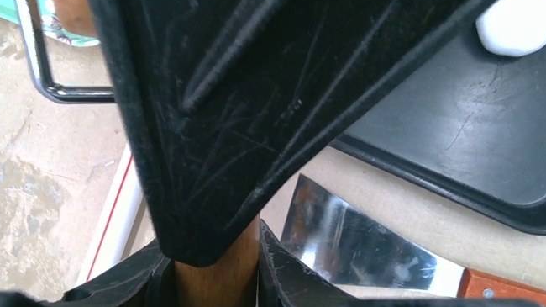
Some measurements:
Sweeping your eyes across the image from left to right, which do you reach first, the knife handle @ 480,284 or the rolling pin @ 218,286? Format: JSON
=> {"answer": "the rolling pin"}
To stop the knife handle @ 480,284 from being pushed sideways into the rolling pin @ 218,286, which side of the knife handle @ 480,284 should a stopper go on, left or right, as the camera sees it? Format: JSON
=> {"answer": "left"}
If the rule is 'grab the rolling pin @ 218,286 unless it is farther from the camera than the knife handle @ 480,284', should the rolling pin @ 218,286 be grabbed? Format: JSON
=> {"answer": "yes"}
